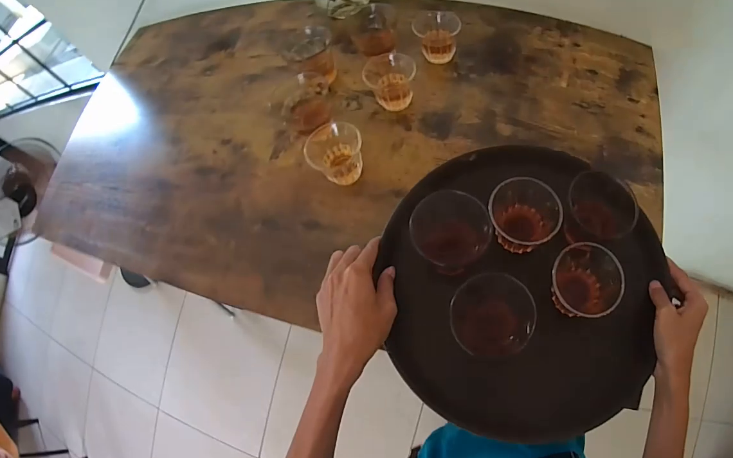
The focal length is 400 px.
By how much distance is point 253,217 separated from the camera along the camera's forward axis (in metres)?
0.53

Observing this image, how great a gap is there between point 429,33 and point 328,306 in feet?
1.37

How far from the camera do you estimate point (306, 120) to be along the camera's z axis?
53.8 centimetres

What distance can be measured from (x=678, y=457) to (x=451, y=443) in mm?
349

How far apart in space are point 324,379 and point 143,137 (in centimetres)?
60.7

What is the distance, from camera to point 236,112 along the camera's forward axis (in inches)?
24.38

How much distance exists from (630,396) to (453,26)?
1.829 ft

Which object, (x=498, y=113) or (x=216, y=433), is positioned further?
(x=216, y=433)

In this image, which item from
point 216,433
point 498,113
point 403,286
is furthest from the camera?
point 216,433

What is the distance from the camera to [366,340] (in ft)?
1.19

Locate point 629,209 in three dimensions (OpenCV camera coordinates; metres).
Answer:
(0.296, -0.034, 0.378)

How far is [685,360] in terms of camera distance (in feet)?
0.95

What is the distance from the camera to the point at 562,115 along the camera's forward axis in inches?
19.22

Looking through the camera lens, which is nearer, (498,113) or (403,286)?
(403,286)

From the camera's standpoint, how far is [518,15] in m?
0.57

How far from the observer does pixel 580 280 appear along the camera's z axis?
378 millimetres

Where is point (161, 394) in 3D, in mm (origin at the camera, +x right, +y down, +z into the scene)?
(-1029, 754, 1617)

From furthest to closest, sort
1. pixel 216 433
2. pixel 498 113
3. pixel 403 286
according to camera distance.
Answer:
pixel 216 433 → pixel 498 113 → pixel 403 286

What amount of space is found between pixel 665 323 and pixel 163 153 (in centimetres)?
78.3

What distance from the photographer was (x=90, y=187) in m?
0.66

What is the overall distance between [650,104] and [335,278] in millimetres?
525

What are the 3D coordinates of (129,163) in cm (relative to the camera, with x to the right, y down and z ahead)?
(-45.7, -14.5, 65.7)
